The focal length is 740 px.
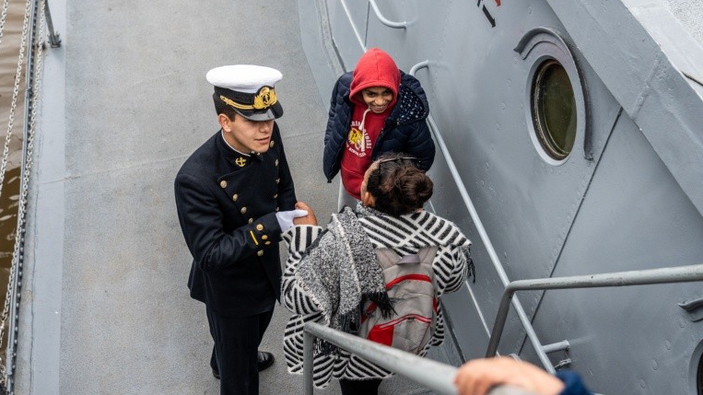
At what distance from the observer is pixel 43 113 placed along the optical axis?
5657mm

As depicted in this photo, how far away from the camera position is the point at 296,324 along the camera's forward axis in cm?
300

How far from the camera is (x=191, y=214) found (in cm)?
299

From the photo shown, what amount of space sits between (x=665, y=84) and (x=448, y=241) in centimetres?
93

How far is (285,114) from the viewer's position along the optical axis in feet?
18.6

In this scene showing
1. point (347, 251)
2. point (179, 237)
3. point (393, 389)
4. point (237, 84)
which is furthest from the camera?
point (179, 237)

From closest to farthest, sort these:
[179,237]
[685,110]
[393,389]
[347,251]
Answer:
[685,110]
[347,251]
[393,389]
[179,237]

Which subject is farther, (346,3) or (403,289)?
(346,3)

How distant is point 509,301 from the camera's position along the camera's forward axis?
8.41 ft

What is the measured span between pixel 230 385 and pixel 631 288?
1995mm

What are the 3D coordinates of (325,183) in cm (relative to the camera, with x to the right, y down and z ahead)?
(-18, -10, 513)

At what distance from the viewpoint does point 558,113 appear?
2741mm

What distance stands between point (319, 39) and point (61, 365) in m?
3.42

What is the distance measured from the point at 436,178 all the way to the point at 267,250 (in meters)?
1.19

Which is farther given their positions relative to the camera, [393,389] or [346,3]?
[346,3]

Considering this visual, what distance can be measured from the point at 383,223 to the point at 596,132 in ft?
2.52

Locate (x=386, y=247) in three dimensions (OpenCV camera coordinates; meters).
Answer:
(0.12, 0.17, 2.54)

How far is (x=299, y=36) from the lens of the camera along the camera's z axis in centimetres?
648

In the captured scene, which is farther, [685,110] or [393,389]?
[393,389]

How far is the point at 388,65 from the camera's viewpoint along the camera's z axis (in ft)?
11.1

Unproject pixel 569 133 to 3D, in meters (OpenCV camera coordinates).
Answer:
(0.79, -0.23, 2.69)

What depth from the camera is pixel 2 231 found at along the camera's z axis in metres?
5.70

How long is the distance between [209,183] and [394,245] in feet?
2.90
